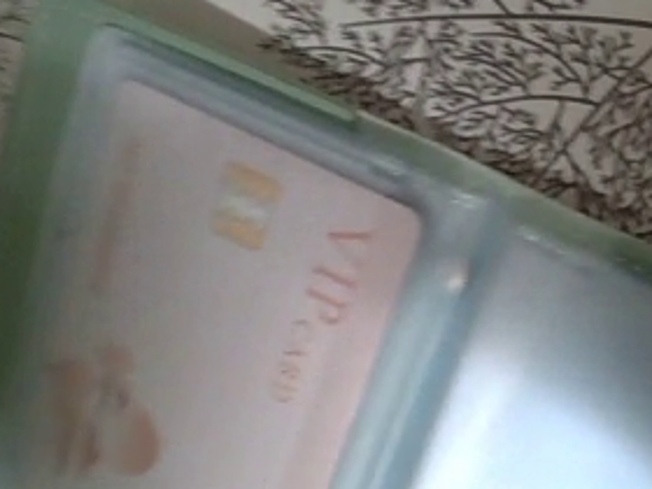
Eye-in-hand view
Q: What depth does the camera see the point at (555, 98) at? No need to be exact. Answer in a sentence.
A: I'd estimate 124 mm.
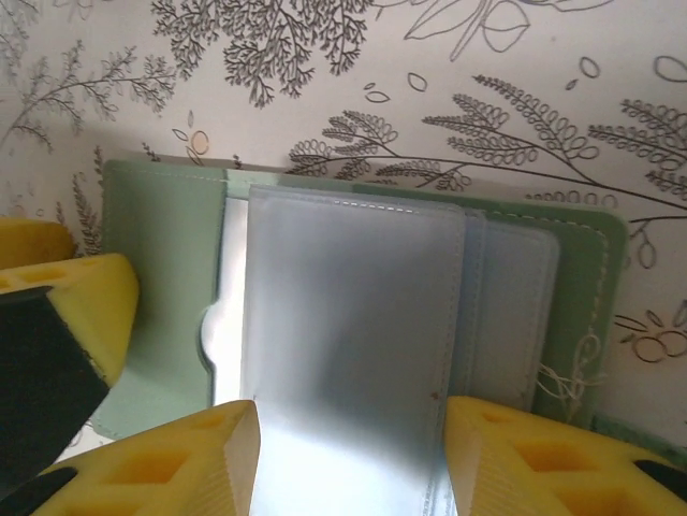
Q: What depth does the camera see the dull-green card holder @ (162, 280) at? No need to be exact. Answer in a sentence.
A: I'd estimate 143 mm.
